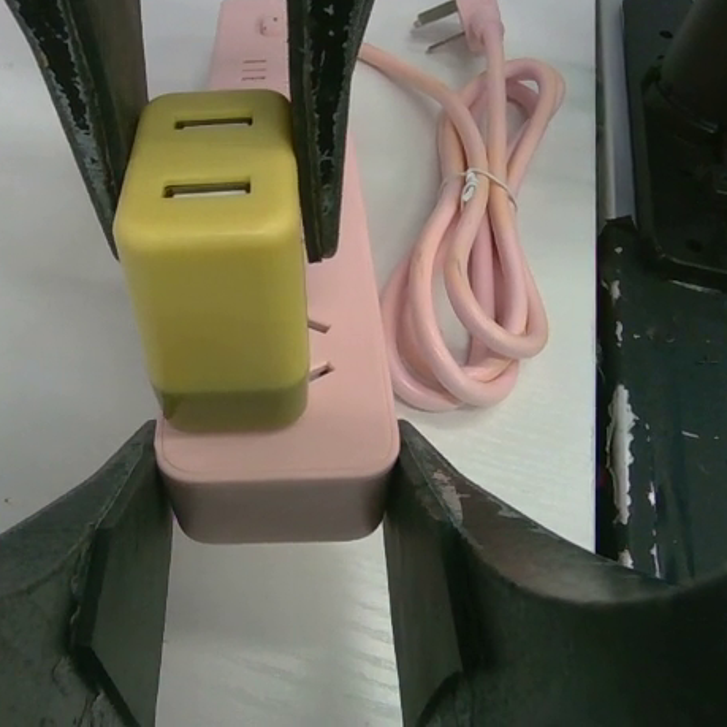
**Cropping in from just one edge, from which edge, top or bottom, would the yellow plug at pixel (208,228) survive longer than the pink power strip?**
bottom

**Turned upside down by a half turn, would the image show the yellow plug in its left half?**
no

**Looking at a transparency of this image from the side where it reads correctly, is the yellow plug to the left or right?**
left

